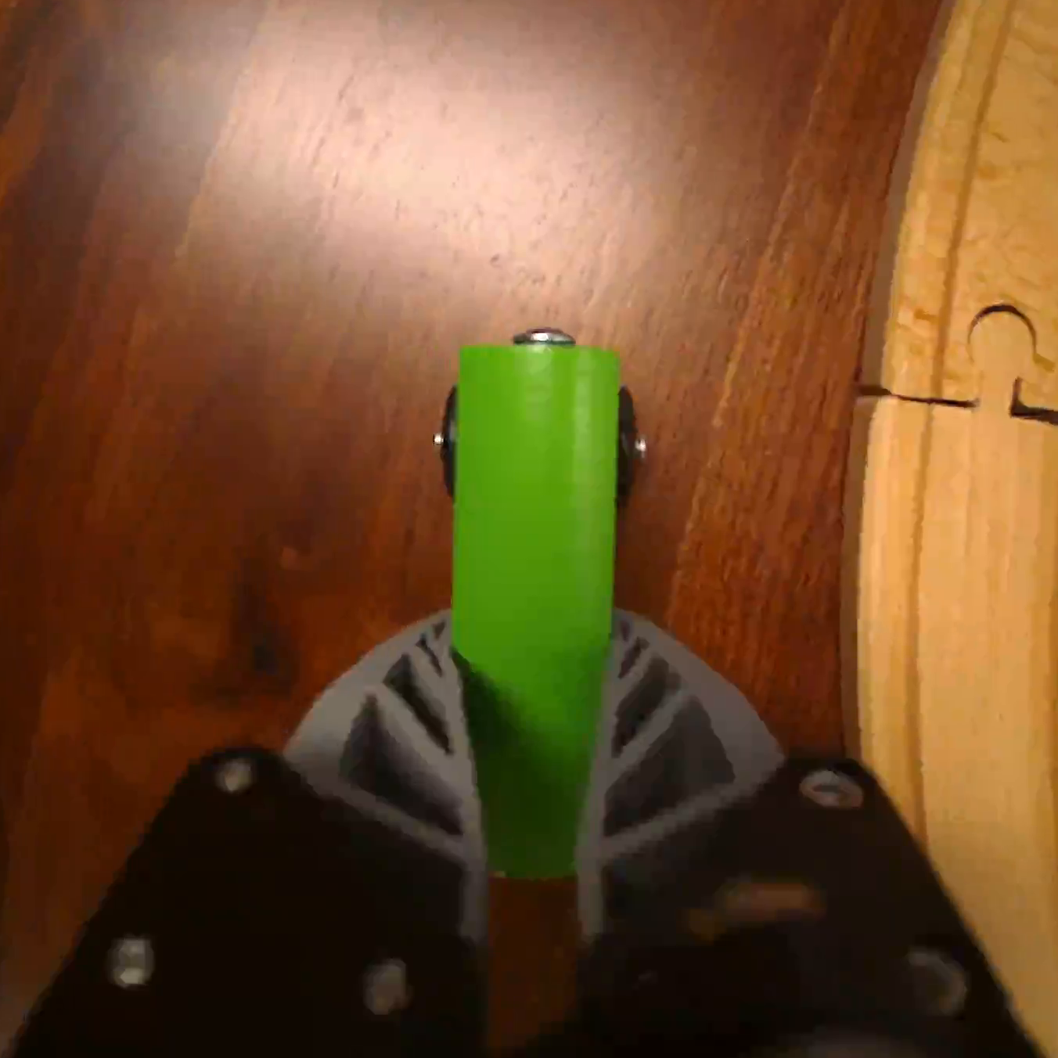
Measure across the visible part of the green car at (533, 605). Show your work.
Real size ≈ 2.3 cm
Edges: (451, 593), (613, 618)
Size in pixels = √((613 − 451)² + (618 − 593)²) = 164 px
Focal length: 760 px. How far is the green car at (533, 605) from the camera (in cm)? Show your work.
Depth = focal length × real size / size in pixels = 760 × 2.3 / 164 = 10.7 cm
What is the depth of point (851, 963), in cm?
5.5
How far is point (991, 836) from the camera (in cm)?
12.2
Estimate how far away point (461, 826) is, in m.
0.08
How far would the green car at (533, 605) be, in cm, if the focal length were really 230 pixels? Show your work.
Depth = focal length × real size / size in pixels = 230 × 2.3 / 164 = 3.2 cm
